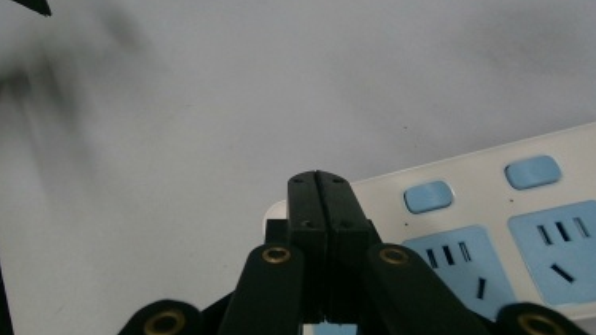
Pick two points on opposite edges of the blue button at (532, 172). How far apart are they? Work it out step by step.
Real span ≈ 1.1 cm
Edge pixels: (530, 159), (536, 186)
Apparent span = √((536 - 530)² + (186 - 159)²) = 28 px
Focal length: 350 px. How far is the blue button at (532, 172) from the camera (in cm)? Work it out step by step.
Depth = focal length × real span / apparent span = 350 × 1.1 / 28 = 13.8 cm
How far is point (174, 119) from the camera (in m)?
0.24
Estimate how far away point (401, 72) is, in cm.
20.7
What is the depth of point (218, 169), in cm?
21.5
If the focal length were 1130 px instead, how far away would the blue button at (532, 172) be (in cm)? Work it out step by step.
Depth = focal length × real span / apparent span = 1130 × 1.1 / 28 = 44.4 cm
